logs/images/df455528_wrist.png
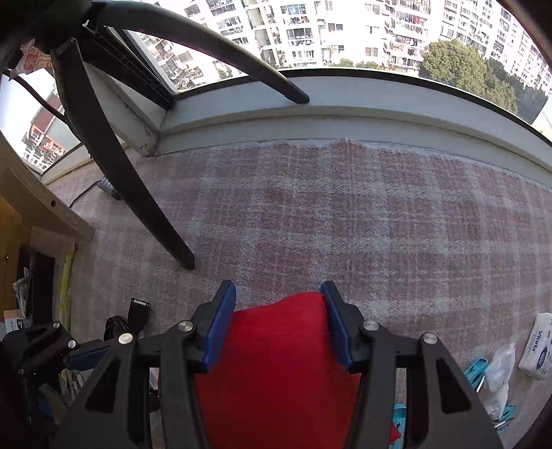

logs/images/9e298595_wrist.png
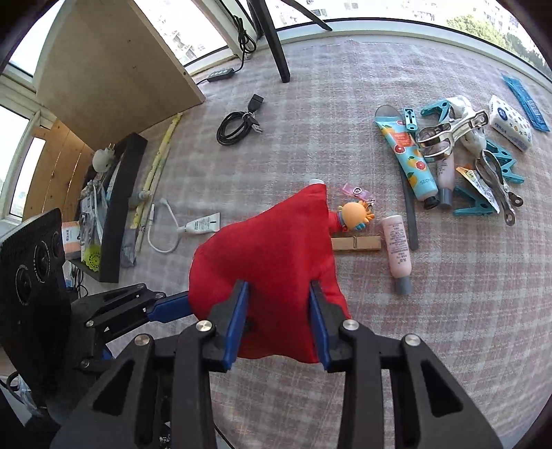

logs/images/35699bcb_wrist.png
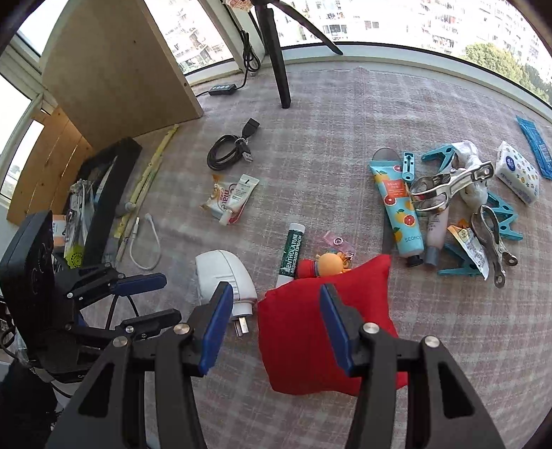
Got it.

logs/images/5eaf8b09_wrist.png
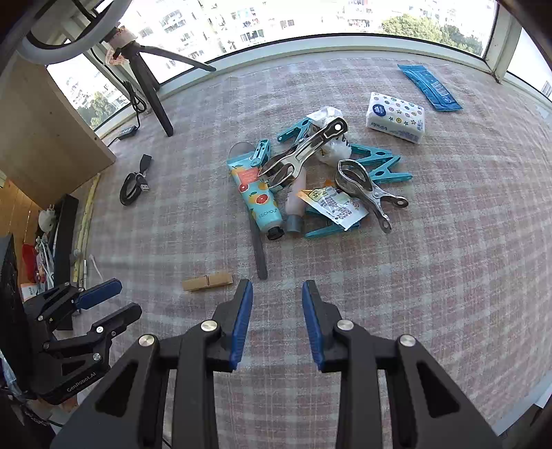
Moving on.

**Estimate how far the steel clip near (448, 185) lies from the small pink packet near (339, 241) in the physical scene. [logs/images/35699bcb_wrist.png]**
12.2 centimeters

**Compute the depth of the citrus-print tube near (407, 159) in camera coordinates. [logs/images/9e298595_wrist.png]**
17.0 centimeters

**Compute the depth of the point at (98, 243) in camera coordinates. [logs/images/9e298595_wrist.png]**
34.9 centimeters

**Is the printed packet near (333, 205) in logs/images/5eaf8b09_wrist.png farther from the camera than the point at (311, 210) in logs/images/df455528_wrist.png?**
yes

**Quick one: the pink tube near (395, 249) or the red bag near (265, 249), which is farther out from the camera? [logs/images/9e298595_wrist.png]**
the pink tube

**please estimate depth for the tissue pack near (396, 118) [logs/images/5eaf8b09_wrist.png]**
19.7 centimeters

